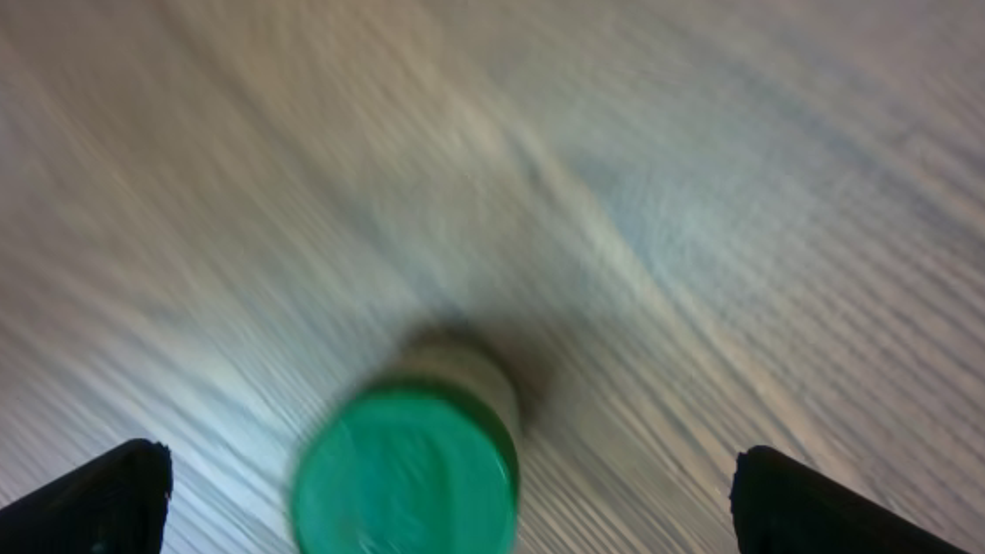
Is the robot's tool lined up with the green-lidded jar at (403, 502), allowing 31 millimetres of error? -> Nope
